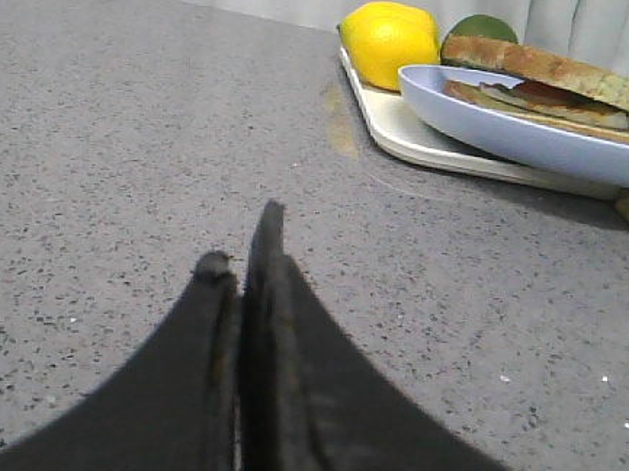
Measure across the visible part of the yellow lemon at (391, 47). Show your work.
True size ≈ 6.8 cm
Edges: (353, 65), (428, 30)
Apparent size = √((428 - 353)² + (65 - 30)²) = 83 px
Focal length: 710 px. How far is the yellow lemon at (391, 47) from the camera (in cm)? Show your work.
Distance = focal length · true size / apparent size = 710 · 6.8 / 83 = 58.2 cm
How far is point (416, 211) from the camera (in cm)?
38.6
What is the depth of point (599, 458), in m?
0.236
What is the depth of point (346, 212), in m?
0.369
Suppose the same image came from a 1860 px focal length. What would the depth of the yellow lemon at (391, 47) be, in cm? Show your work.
Distance = focal length · true size / apparent size = 1860 · 6.8 / 83 = 152.4 cm
